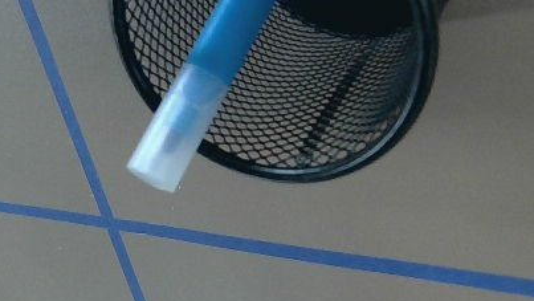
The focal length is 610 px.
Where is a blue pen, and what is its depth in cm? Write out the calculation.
Position in the image: (232, 36)
Edge pixels: (205, 25), (250, 48)
Apparent size = √((250 − 205)² + (48 − 25)²) = 51 px
True size ≈ 1.5 cm
Distance = focal length × true size / apparent size = 610 × 1.5 / 51 = 17.9 cm
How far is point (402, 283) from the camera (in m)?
0.308
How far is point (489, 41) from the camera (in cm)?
22.8
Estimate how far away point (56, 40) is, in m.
0.341
